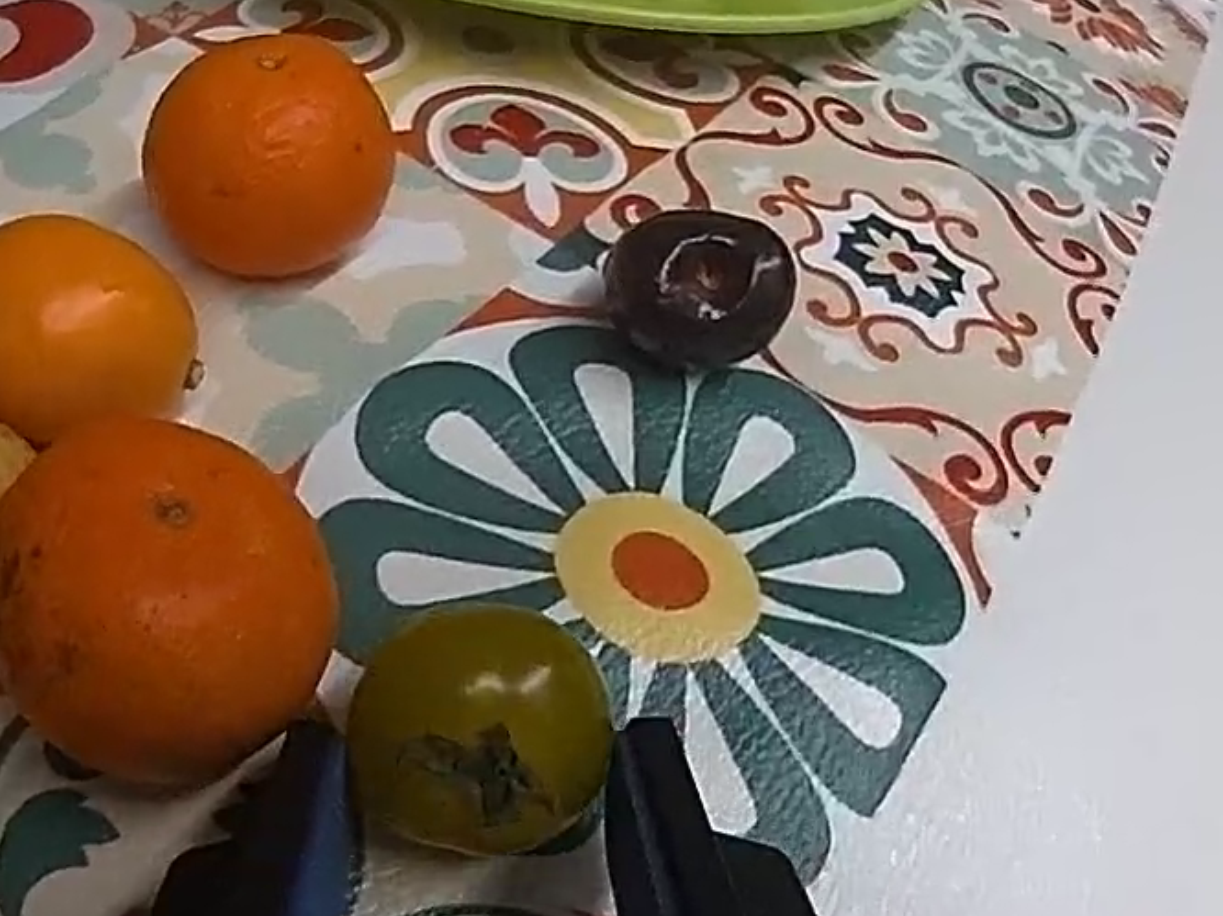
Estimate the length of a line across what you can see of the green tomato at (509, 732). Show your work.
True size ≈ 2.9 cm
Edge pixels: (344, 732), (610, 732)
Size in the image = 610 − 344 = 266 px
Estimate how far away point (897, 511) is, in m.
0.166
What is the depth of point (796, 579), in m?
0.157
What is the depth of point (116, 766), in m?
0.113
